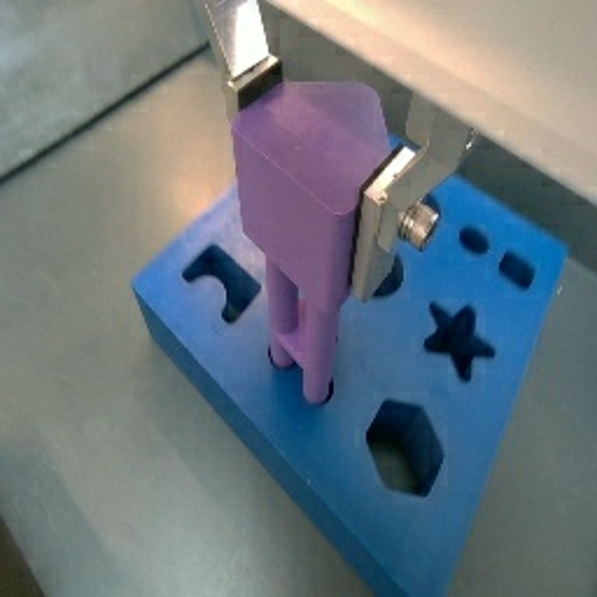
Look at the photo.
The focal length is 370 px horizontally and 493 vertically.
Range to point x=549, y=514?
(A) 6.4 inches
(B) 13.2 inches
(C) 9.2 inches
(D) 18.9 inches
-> C
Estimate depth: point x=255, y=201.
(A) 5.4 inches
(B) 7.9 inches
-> A
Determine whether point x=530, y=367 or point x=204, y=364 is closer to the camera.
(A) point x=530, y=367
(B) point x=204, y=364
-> B
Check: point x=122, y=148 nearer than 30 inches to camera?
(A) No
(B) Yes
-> B
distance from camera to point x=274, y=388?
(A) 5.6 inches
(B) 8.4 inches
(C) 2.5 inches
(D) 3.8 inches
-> B
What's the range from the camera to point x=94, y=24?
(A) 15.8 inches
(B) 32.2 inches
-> A
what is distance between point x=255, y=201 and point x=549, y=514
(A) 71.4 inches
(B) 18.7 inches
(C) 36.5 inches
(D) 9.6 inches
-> D
